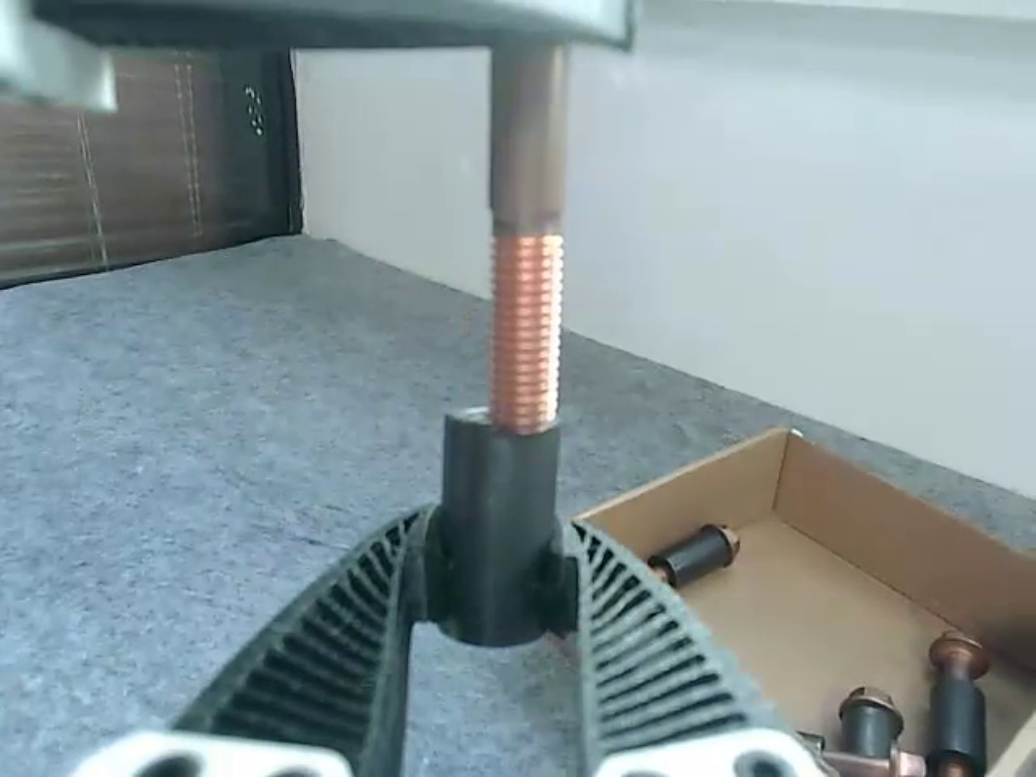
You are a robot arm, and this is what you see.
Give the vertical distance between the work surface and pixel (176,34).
Pixel (176,34) is 8.5 inches above the work surface.
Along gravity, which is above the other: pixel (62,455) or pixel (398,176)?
Of pixel (62,455) and pixel (398,176), pixel (398,176) is higher.
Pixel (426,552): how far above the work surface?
Relative to the work surface, the height of pixel (426,552) is 5.8 inches.
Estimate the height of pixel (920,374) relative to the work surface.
Measured up from the work surface, pixel (920,374) is at 2.0 inches.
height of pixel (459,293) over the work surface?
Pixel (459,293) is 0.0 inches above the work surface.
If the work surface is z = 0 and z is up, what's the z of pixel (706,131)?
Relative to the work surface, the height of pixel (706,131) is 6.5 inches.
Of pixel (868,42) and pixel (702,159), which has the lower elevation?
Of pixel (868,42) and pixel (702,159), pixel (702,159) is lower.
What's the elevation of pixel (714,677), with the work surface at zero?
Measured up from the work surface, pixel (714,677) is at 6.1 inches.
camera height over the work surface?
The lens's height over the work surface is 8.7 inches.
